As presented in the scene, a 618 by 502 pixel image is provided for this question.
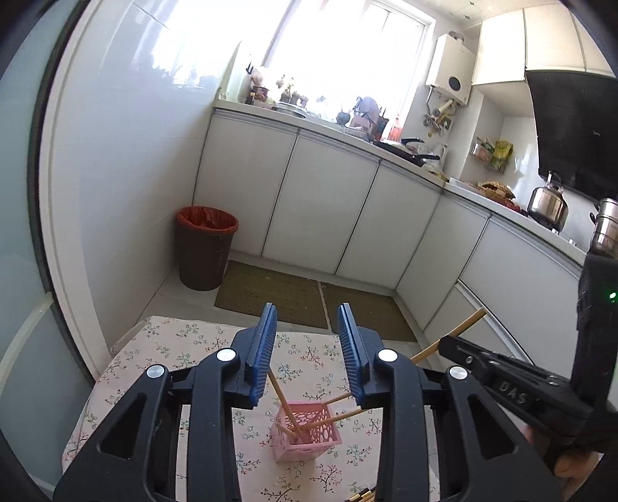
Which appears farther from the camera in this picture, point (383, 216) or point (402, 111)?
point (402, 111)

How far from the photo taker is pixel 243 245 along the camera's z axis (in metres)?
1.162

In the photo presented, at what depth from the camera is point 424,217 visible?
1.164 meters

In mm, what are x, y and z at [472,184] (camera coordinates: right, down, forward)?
(1127, -469, 1312)

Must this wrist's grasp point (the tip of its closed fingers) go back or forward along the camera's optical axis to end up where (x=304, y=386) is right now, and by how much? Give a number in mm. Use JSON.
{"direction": "forward", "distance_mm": 288}

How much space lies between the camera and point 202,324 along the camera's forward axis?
468 mm

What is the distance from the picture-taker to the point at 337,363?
0.497 m

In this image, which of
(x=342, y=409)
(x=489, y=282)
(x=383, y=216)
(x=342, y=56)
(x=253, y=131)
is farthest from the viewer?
(x=342, y=56)

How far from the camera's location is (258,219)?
1104 mm

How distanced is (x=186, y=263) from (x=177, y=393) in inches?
37.05

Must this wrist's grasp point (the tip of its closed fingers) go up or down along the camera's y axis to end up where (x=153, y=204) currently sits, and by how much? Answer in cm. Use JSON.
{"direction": "up", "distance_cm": 18.9}

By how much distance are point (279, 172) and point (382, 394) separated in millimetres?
1042

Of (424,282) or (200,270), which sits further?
(424,282)

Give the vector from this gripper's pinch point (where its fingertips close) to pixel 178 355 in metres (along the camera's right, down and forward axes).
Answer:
(-0.250, 0.164, 0.247)

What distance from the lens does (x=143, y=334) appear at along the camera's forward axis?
14.83 inches

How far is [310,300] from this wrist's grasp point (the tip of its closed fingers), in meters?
1.038

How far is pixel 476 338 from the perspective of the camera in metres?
0.702

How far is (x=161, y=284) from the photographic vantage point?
2.851 ft

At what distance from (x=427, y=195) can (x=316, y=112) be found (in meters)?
0.920

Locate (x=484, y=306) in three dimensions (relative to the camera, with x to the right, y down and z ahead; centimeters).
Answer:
(67.3, 20.4, 71.2)

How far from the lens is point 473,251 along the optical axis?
2.735 ft

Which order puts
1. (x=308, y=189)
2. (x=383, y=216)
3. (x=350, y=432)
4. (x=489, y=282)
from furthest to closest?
(x=383, y=216), (x=308, y=189), (x=489, y=282), (x=350, y=432)

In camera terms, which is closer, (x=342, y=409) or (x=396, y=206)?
(x=342, y=409)

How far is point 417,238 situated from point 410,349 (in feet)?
1.949

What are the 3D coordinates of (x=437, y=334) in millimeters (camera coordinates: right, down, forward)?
(582, 370, 922)

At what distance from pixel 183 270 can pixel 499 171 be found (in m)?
1.964

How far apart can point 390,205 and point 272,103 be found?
0.982m
